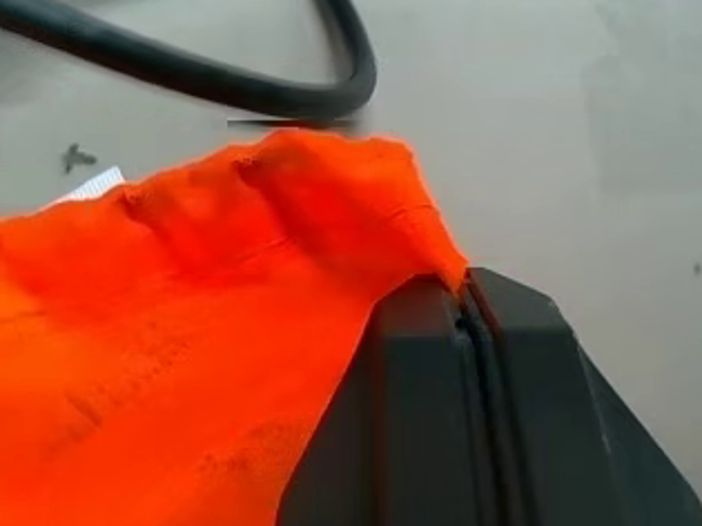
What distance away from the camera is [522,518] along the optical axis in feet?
0.198

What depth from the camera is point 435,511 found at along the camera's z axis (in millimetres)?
61

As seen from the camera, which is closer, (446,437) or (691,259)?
(446,437)

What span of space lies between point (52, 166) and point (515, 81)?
0.090 meters

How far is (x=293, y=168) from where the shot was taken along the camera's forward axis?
0.359 ft

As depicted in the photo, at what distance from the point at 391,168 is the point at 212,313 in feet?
0.106

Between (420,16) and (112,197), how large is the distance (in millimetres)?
77

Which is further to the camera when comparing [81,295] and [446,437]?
[81,295]

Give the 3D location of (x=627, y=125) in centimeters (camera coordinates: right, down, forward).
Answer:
(4.7, -2.4, 14.9)

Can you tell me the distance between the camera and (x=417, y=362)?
0.073 meters

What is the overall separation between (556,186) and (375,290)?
0.050 metres

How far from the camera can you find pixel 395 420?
67 mm

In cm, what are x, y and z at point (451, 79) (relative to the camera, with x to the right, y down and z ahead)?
(1.9, -3.4, 16.2)

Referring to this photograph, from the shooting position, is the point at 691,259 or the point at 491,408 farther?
the point at 691,259

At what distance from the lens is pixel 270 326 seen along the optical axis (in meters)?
0.115

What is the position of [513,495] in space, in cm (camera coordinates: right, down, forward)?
(1.1, 1.6, 6.2)

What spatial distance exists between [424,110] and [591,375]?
94 mm

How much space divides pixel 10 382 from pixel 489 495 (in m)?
0.080

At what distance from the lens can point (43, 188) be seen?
16.9 cm

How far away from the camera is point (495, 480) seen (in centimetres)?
6.4

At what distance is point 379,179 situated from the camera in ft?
0.342
